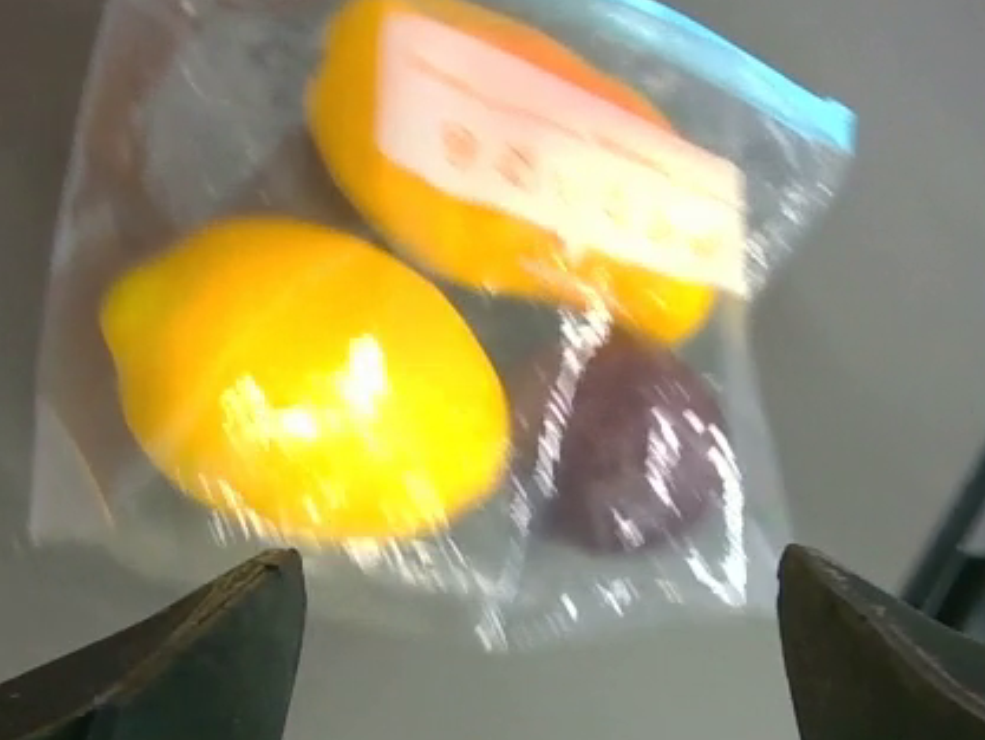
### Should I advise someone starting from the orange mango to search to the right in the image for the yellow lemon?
no

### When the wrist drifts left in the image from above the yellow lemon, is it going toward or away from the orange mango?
away from

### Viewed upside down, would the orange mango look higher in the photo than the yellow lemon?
no

